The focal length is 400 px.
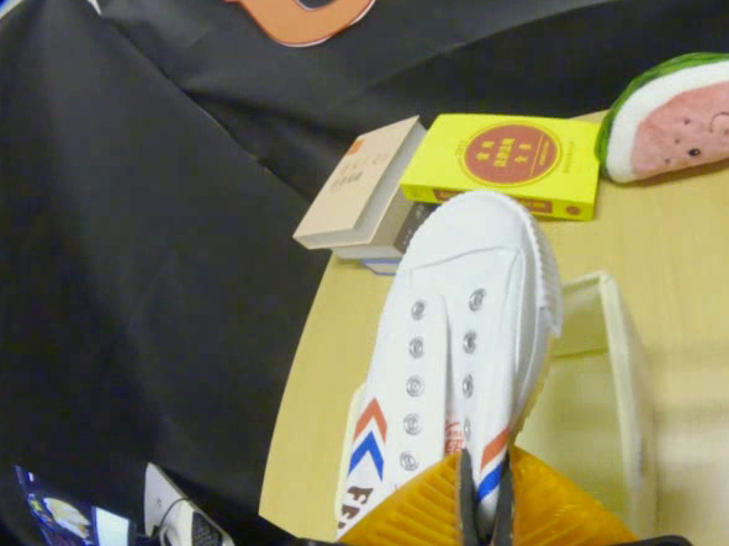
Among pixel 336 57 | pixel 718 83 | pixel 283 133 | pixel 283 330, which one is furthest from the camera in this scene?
pixel 283 330

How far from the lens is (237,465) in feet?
3.14

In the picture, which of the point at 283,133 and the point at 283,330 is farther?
the point at 283,330

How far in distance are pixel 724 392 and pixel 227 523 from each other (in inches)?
50.31

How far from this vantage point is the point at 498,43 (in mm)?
569

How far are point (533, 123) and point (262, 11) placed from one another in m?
0.67

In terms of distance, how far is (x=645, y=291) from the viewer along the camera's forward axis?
33.2 cm

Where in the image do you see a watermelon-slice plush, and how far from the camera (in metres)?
[701,116], 0.287 metres

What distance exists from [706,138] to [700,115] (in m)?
0.03

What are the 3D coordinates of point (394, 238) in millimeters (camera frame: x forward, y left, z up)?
(556, -40, 55)

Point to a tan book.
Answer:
[358, 186]

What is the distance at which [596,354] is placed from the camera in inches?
12.43

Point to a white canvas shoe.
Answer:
(460, 339)

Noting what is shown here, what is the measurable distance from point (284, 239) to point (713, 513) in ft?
3.43

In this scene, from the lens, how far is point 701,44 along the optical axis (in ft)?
1.23

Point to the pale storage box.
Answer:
(614, 375)

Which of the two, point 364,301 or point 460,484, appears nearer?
point 460,484

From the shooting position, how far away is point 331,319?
2.247 feet

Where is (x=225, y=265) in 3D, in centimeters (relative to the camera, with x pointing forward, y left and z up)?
(95.9, 35.7, 2.0)

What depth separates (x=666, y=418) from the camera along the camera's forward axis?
0.812ft

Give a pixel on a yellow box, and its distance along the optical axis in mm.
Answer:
[508, 163], 475 mm

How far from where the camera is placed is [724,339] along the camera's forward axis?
9.62 inches
